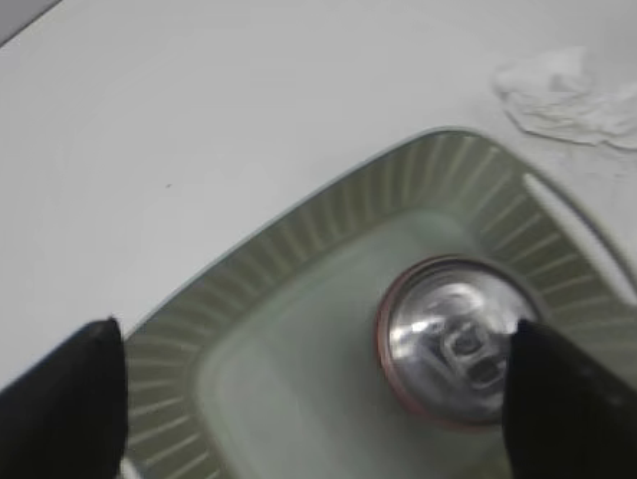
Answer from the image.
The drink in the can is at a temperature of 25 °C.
Prompt: I'd like the distance from the camera to the cola @ (457, 341). (in centimetres) A rough figure will do.
Response: 29

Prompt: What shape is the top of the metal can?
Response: Round

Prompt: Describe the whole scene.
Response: A greenish container with ribbed sides sits on a pale surface, with a shiny metal can standing inside it. Something white and crumpled lies near the upper right. Dark, blurry gripper fingers show at the lower left and lower right.

Prompt: The point at (462, 366) and the point at (143, 153): which of them is farther from the lens?
Response: point at (143, 153)

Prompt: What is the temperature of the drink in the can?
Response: 25 °C

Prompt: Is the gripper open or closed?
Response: It is open.

